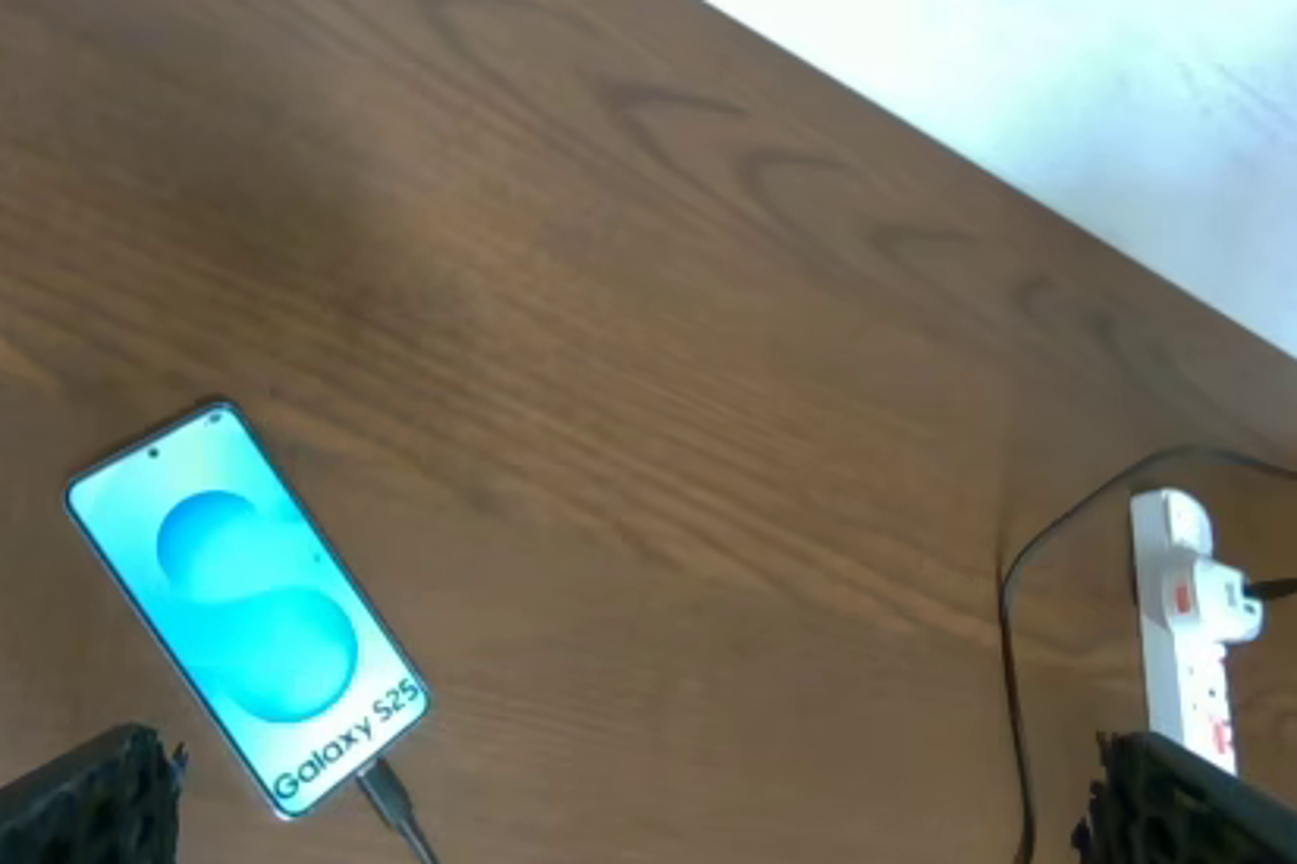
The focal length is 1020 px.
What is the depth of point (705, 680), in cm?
48.6
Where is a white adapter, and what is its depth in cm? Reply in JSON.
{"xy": [1198, 614], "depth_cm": 63.9}
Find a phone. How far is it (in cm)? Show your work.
Location: (199, 526)
Edge pixels: (140, 442), (362, 765)
Span in pixels = sqrt((362 - 140)^2 + (765 - 442)^2) = 392 px
Physical span ≈ 14.6 cm
Depth = focal length * physical span / span in pixels = 1020 * 14.6 / 392 = 38.0 cm
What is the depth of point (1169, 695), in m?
0.650
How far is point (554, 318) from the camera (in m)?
0.497
